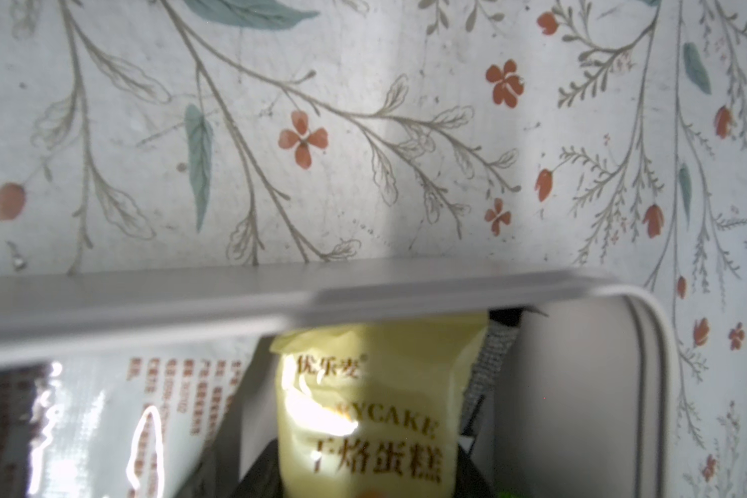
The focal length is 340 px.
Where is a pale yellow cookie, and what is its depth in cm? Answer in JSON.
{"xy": [368, 413], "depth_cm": 6.7}
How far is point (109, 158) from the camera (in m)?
0.08
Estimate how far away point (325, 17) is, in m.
0.10
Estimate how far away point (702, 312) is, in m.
0.19
